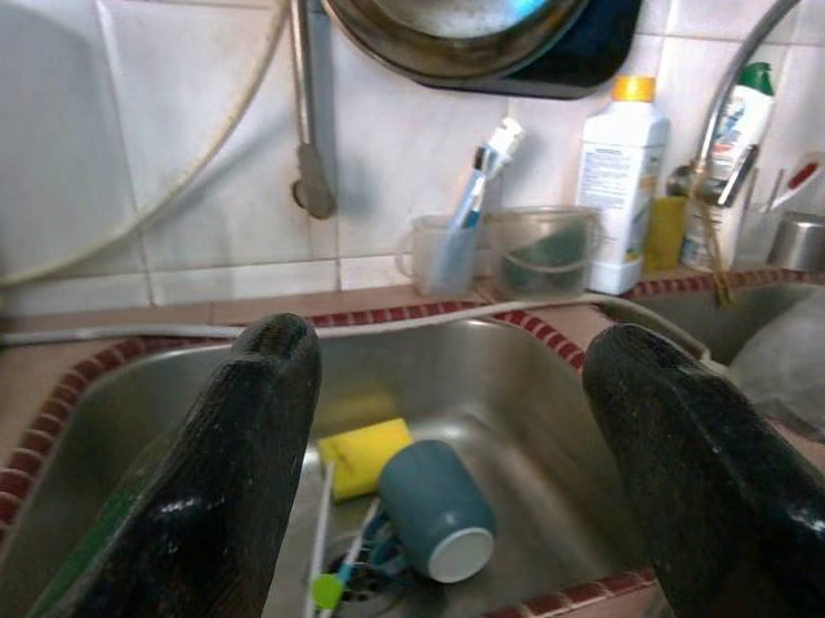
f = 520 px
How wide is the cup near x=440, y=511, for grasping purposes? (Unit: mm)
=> Looks like 76mm.
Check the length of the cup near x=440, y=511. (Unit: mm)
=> I'd guess 114mm.
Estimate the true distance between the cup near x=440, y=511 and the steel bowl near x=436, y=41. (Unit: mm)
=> Close to 398mm.
